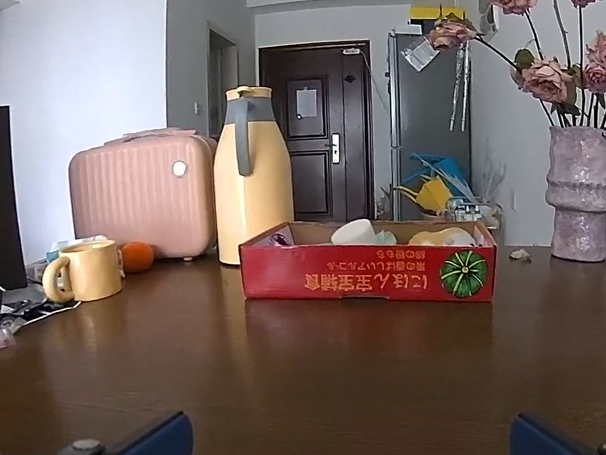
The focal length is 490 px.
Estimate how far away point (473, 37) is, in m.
0.68
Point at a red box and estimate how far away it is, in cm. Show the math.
Pixel: (317, 268)
Edge pixels: (240, 259), (494, 262)
Size in pixels = sqrt((494 - 240)^2 + (262 - 259)^2) = 254 px
Actual size: about 31.9 cm
Distance from the camera = focal length * actual size / size in pixels = 490 * 31.9 / 254 = 61.5 cm
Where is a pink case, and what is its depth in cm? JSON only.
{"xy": [145, 185], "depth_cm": 83.6}
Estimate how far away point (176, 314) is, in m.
0.58
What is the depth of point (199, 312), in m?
0.59
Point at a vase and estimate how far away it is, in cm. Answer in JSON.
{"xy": [580, 182], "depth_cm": 76.1}
